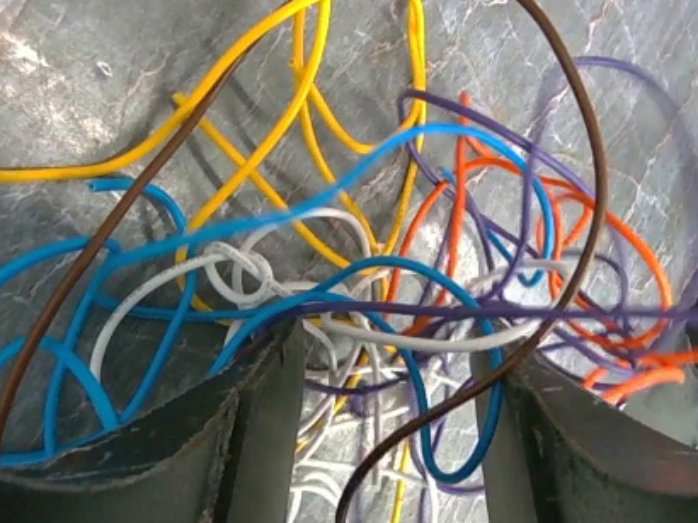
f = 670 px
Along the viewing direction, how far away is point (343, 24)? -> About 144 millimeters.
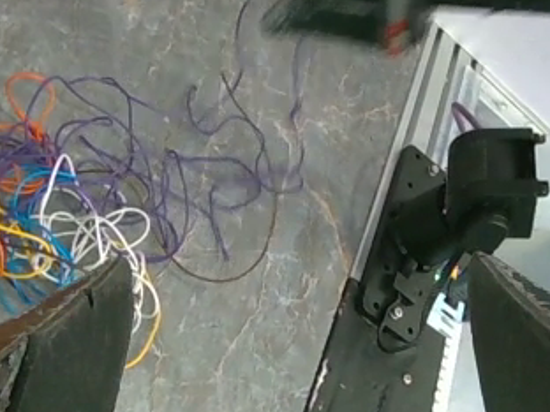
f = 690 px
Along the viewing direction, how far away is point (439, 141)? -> About 727 millimeters.
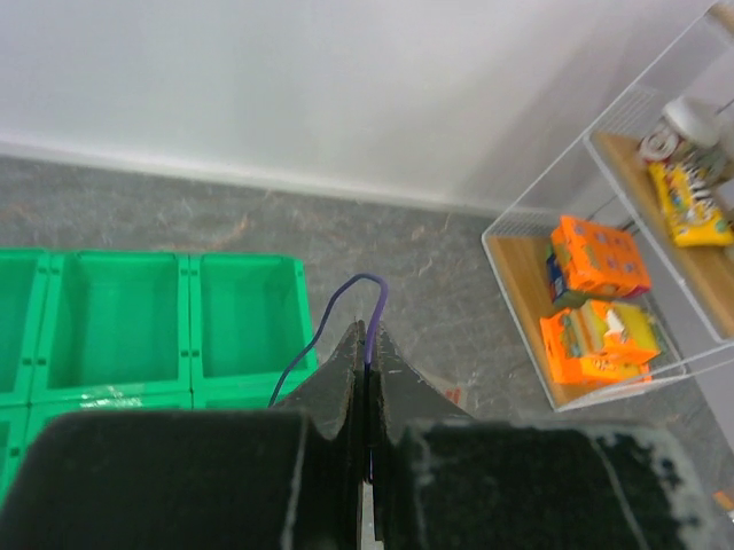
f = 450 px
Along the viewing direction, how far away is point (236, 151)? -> About 623 millimeters.
